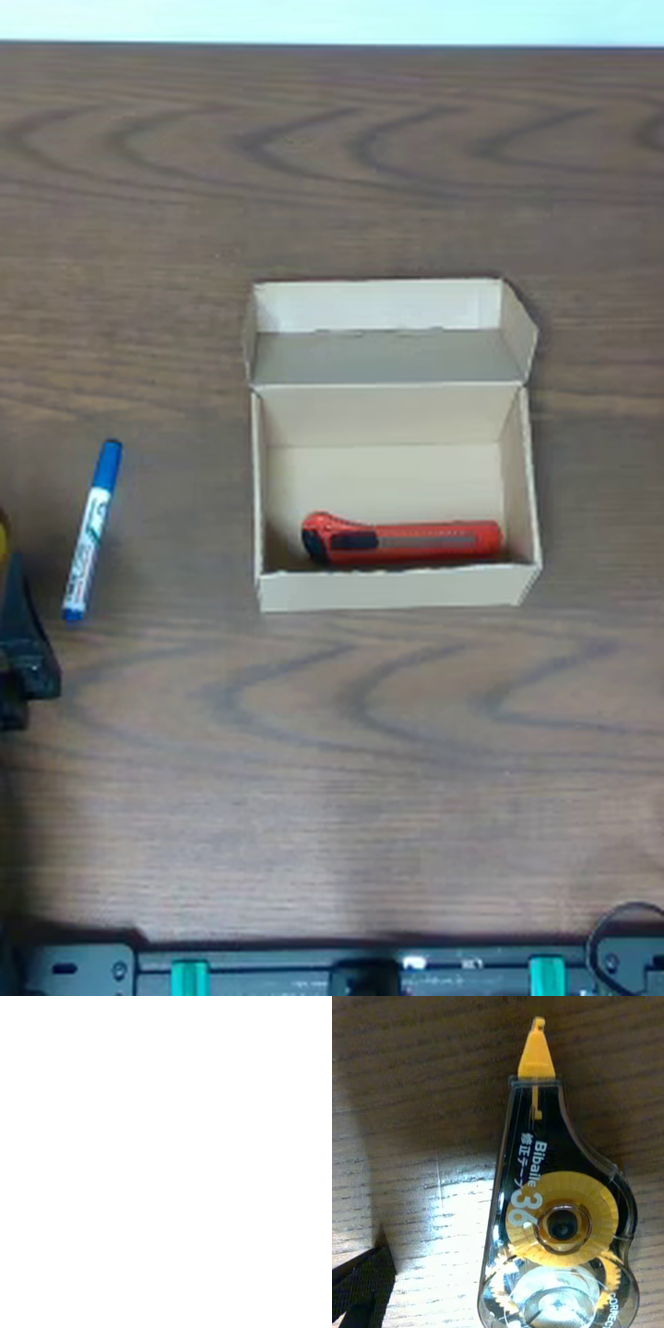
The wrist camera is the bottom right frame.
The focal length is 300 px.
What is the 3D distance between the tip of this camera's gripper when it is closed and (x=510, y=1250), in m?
0.023

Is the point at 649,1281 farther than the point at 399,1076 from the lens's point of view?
Yes

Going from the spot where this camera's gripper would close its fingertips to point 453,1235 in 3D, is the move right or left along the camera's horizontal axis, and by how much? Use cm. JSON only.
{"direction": "left", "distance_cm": 2.2}

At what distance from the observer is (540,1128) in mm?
63

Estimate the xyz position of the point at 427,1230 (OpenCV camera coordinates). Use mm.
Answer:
(-21, 21, 94)

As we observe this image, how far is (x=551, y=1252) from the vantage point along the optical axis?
0.074 metres

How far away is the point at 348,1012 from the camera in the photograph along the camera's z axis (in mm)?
69

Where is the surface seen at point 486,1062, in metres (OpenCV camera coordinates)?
(-0.003, -0.023, 0.071)

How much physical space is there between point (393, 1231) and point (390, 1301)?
0.032 meters

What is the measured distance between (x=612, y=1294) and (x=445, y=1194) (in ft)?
0.179

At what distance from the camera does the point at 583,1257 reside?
7.5cm

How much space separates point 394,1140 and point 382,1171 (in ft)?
0.035

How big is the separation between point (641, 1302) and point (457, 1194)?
0.250 ft

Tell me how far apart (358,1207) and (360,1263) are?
1.7cm

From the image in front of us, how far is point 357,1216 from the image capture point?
94 mm

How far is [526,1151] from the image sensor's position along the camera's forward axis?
0.212 ft

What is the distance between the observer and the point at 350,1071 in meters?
0.075

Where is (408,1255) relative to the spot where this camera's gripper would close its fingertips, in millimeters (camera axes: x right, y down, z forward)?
(-37, -4, 5)

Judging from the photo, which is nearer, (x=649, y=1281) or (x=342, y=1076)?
(x=342, y=1076)

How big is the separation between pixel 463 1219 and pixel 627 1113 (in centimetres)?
5.6

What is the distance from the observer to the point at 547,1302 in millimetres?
80

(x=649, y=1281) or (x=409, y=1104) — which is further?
(x=649, y=1281)

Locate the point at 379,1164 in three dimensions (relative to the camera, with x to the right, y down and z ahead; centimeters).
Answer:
(-3.2, 0.1, 8.5)

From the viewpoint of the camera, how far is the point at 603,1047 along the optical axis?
0.067 metres
